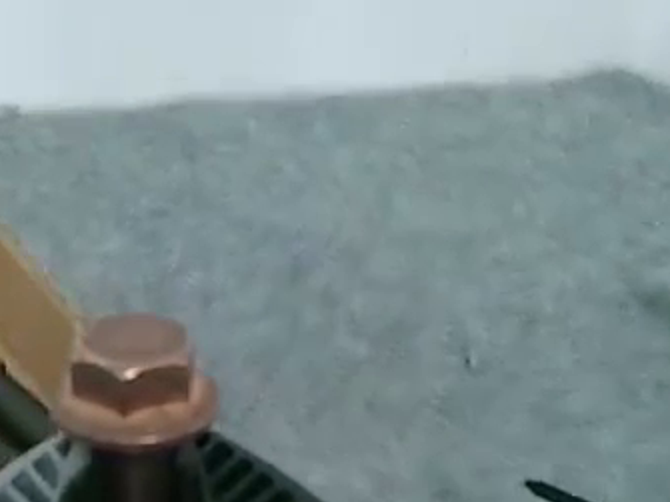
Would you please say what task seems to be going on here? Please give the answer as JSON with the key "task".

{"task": "Possibly handling or picking up a bolt with a gripper"}

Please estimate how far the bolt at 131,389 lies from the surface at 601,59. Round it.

66 cm

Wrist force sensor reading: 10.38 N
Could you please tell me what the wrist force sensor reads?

It reads 10.38 N.

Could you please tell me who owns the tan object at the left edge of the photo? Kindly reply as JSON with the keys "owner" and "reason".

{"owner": null, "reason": "I'm sorry, but the photo can't show who owns it."}

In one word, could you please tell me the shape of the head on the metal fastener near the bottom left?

Hexagonal

